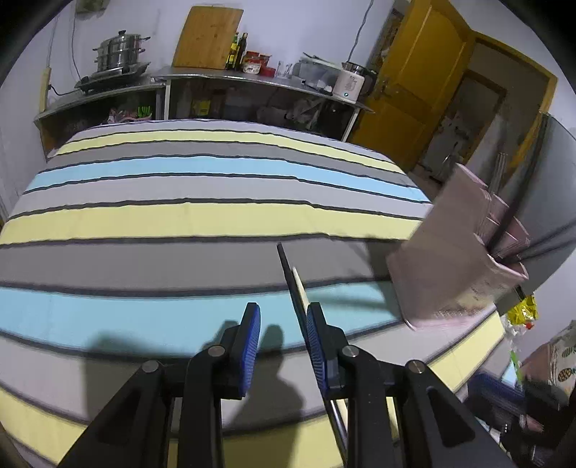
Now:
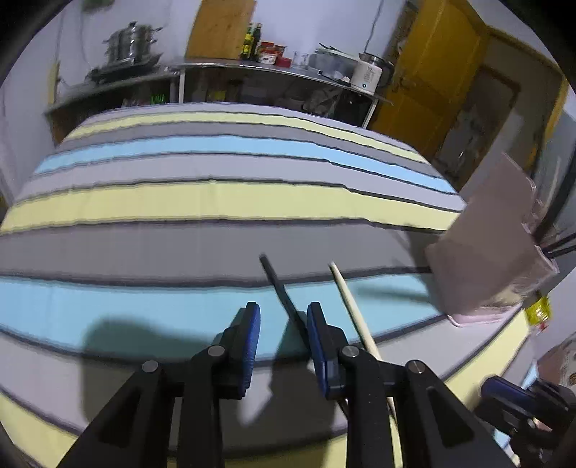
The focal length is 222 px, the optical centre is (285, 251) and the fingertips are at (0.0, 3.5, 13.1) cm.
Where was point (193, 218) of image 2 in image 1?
[170, 236]
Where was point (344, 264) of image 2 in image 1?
[302, 274]
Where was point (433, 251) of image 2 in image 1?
[394, 260]
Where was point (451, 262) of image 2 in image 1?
[411, 269]
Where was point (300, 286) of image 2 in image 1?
[260, 295]
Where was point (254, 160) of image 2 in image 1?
[226, 180]
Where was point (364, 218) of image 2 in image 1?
[323, 233]
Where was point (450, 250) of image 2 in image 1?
[411, 258]
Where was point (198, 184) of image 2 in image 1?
[175, 205]
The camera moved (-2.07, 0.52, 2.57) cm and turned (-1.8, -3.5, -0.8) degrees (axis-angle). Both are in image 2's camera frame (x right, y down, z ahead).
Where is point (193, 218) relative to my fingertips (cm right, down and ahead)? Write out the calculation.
In image 1: (170, 236)
Lens distortion: too large to triangulate
Estimated depth ≈ 15.8 cm
Right of the camera ≈ -7.0 cm
Down from the camera ≈ -2.6 cm
From the fingertips = (right, down, depth) - fingertips = (-7.0, -2.6, 15.8) - (0.0, 3.5, 13.1) = (-7.0, -6.1, 2.7) cm
If I closed now, would that point be between the fingertips? no
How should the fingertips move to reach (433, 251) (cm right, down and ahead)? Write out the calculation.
In image 1: (394, 260)
Lens distortion: too large to triangulate
Estimated depth ≈ 19.8 cm
Right of the camera ≈ 15.8 cm
Down from the camera ≈ 0.0 cm
From the fingertips = (right, down, depth) - fingertips = (15.8, 0.0, 19.8) - (0.0, 3.5, 13.1) = (15.8, -3.5, 6.7) cm
If I closed now, would that point be between the fingertips? no
